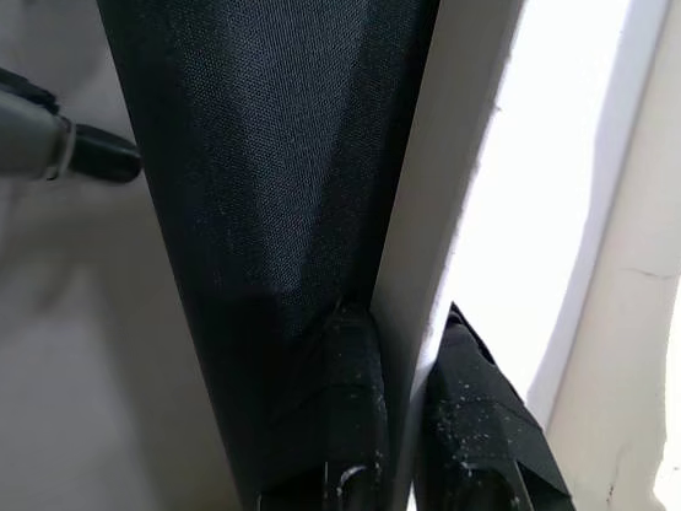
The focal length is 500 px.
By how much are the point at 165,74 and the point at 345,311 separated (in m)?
0.056

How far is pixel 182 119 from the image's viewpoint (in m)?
0.095

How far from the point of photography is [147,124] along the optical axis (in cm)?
9.9

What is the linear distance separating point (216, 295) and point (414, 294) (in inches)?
1.63

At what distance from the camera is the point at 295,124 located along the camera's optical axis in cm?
9.6

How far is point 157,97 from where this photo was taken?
3.76 inches

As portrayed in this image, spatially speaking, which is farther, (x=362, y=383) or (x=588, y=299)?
(x=588, y=299)

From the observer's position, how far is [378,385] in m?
0.068

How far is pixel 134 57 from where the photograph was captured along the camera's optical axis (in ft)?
0.317

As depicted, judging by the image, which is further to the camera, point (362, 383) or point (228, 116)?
point (228, 116)

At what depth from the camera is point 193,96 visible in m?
0.093

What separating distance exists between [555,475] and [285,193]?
6.5 cm

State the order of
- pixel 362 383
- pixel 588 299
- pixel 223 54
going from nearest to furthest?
pixel 362 383, pixel 223 54, pixel 588 299

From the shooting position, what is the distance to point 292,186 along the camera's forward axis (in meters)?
0.097

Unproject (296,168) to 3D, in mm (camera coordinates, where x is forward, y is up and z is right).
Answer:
(97, 17, -8)

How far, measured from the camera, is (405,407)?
0.247 feet

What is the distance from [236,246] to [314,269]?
0.63 inches

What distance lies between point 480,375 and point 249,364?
0.171ft

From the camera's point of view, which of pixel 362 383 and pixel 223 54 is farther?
pixel 223 54

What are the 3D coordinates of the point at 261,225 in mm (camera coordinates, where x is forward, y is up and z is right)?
(97, 6, -15)

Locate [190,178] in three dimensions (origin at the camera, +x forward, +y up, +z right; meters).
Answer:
(0.096, 0.015, -0.029)

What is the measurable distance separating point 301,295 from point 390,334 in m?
0.021

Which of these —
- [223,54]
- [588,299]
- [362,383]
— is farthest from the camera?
[588,299]
